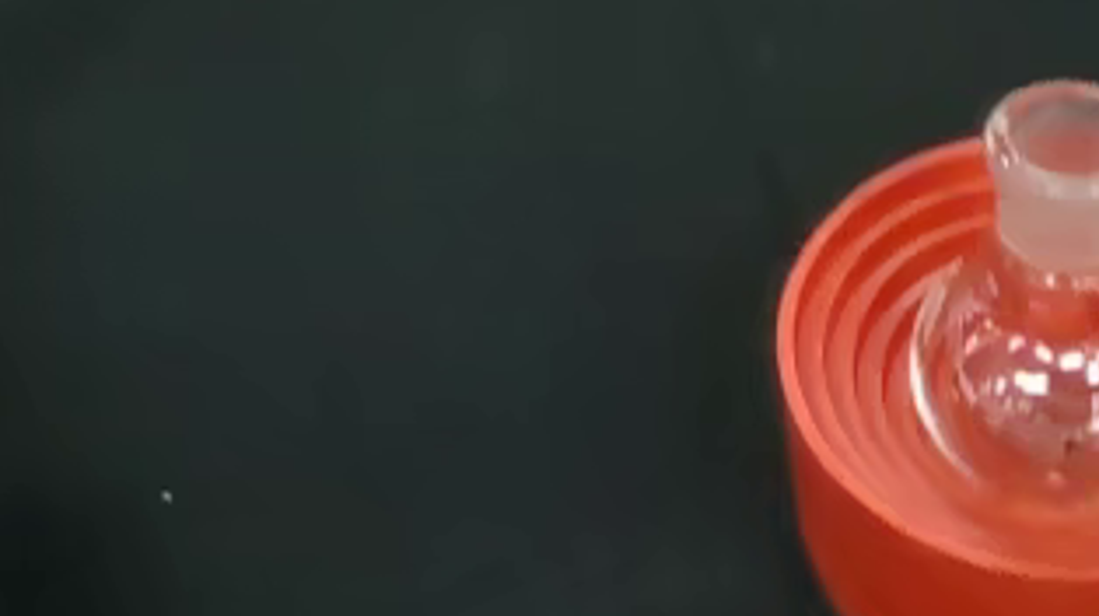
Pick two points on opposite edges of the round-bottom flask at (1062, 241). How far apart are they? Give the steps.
Real size ≈ 7.3 cm
Edge pixels: (1062, 82), (1062, 509)
Size in pixels = 509 - 82 = 427 px
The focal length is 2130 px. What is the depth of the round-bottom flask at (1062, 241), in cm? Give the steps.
Depth = focal length · real size / size in pixels = 2130 · 7.3 / 427 = 36.4 cm
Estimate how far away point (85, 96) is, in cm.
51.7
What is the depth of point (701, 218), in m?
0.46
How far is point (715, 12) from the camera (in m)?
0.50
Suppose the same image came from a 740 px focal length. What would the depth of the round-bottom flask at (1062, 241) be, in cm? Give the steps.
Depth = focal length · real size / size in pixels = 740 · 7.3 / 427 = 12.7 cm
